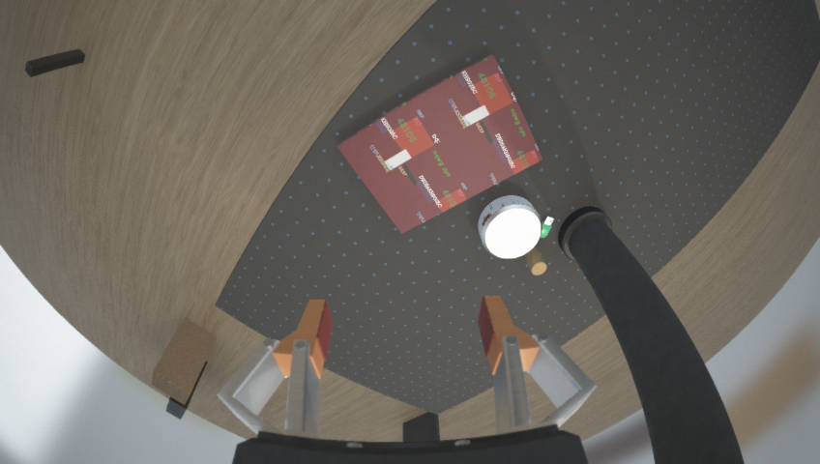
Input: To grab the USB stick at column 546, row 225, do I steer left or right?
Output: right
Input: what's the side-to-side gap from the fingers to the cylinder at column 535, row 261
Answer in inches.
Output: right 7.3 inches
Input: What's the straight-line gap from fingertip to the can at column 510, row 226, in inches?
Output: 10.8 inches
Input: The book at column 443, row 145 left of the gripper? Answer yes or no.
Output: no
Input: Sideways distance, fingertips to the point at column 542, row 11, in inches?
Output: right 6.4 inches
